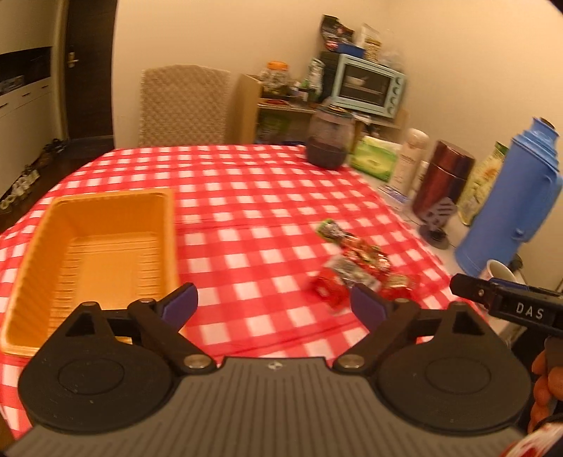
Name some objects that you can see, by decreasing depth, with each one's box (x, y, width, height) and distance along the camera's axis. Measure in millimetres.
- toaster oven: [331, 54, 75, 64], 1257 mm
- clear plastic jar: [259, 61, 31, 34], 1210 mm
- woven chair: [139, 65, 91, 82], 1120 mm
- green tissue pack: [350, 136, 51, 46], 727 mm
- clear plastic jar: [306, 105, 48, 64], 659 mm
- green food bag: [457, 142, 51, 84], 601 mm
- white spray bottle: [388, 128, 41, 67], 596 mm
- wrapped candy: [316, 219, 39, 27], 454 mm
- wrapped candy: [341, 234, 30, 18], 430 mm
- orange plastic tray: [0, 189, 179, 167], 347 mm
- wrapped candy: [312, 252, 66, 58], 343 mm
- wrapped candy: [378, 272, 42, 29], 343 mm

